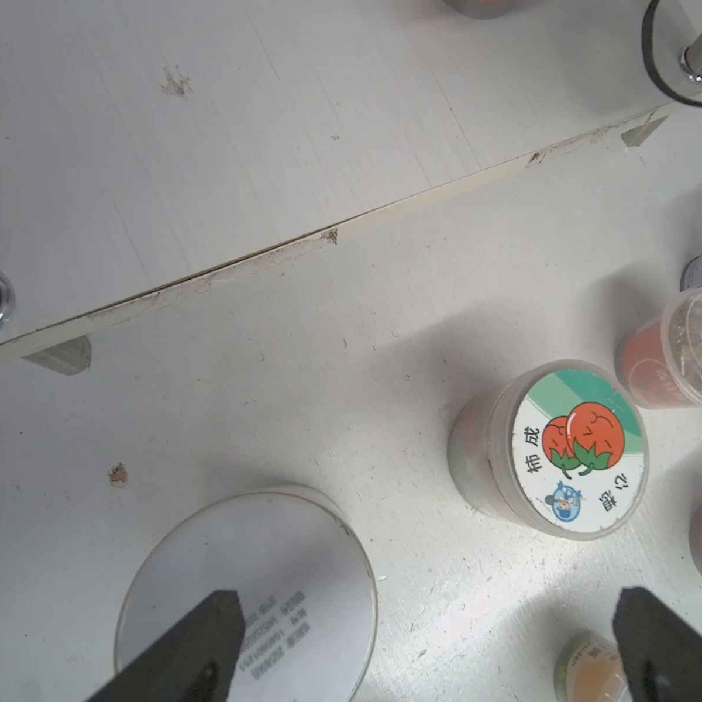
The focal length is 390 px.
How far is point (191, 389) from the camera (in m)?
0.23
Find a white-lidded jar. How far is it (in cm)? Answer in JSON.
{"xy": [546, 449], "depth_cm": 19.0}
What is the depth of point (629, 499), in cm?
19.7
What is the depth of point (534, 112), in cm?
25.3
